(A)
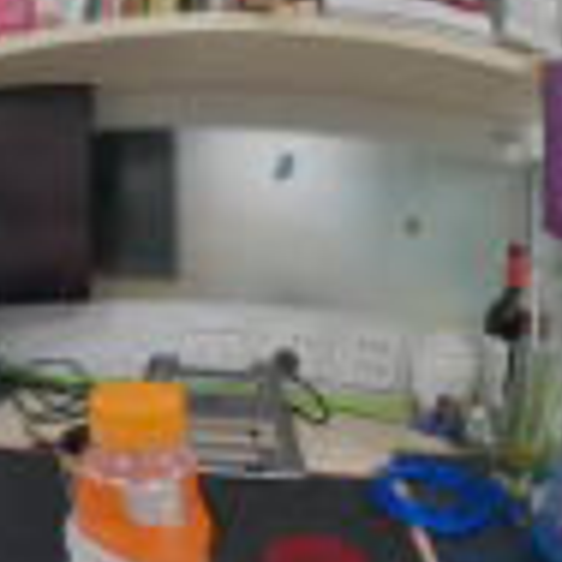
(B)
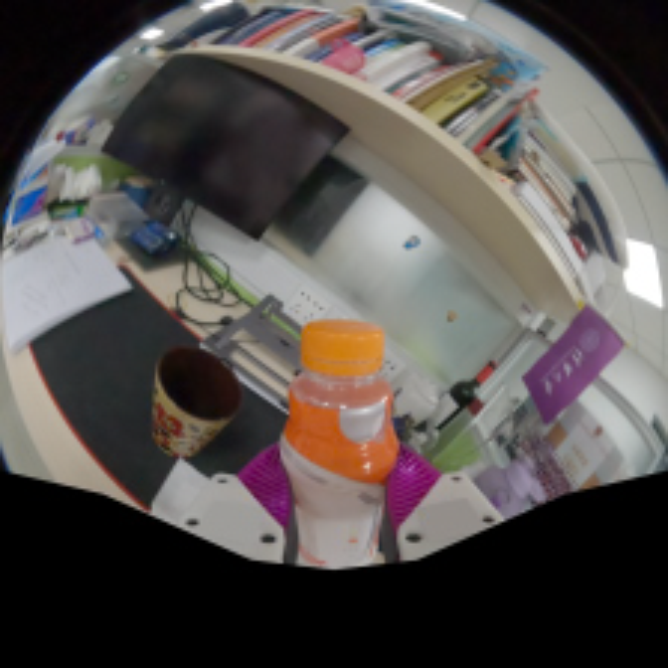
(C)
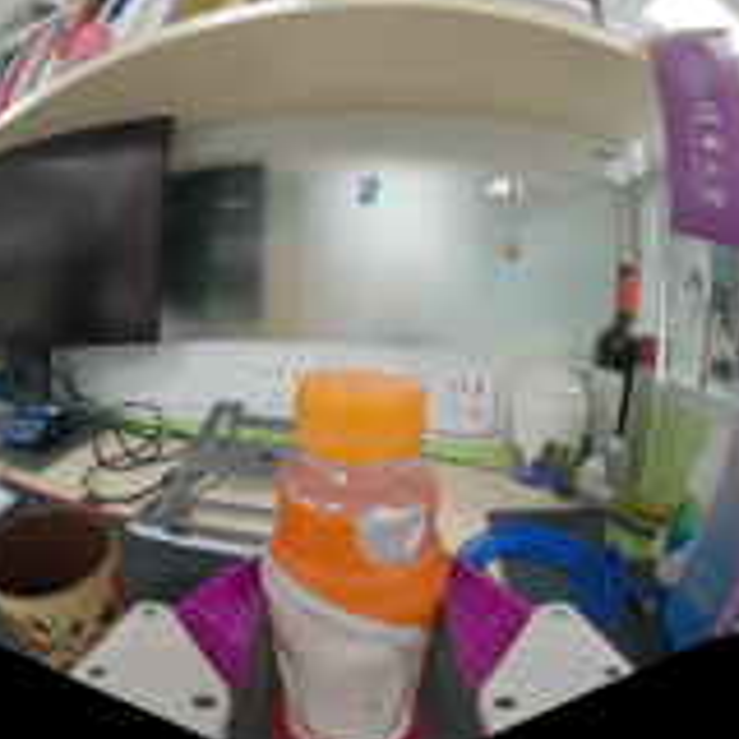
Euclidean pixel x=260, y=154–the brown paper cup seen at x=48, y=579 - 54.1 cm.
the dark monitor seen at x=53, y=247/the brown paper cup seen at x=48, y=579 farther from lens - The dark monitor.
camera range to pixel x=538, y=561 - 30.8 cm.
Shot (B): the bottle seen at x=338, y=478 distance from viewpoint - 9.3 cm.
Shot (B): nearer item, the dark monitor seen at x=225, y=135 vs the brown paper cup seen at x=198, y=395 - The brown paper cup.
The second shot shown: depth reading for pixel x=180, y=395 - 25.6 cm.
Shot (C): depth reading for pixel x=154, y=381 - 54.3 cm.
